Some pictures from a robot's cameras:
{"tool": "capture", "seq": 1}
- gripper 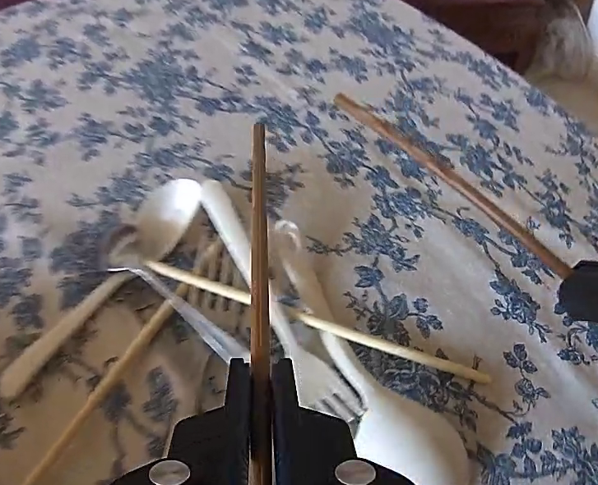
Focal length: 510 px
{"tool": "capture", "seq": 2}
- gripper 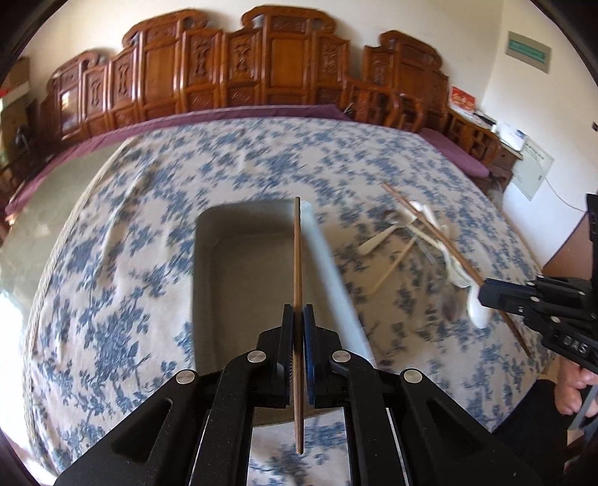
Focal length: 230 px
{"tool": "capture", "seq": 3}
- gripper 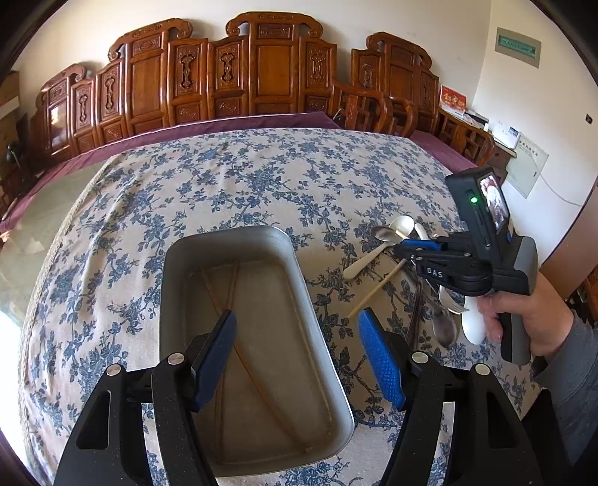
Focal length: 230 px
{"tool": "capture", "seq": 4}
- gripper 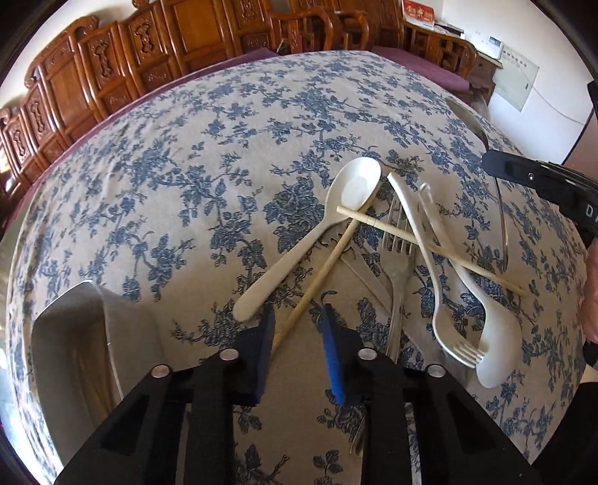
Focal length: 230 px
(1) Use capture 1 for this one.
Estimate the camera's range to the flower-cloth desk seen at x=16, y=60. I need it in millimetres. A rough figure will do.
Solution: approximately 418 mm
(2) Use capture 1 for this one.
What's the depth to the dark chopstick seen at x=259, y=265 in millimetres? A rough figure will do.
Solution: approximately 163 mm
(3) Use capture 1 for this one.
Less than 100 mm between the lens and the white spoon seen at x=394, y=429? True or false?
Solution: false
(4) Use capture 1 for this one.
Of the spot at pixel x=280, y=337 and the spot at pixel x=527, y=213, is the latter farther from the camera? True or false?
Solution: true
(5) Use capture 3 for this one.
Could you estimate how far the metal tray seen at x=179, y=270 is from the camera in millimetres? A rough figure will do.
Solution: approximately 215 mm
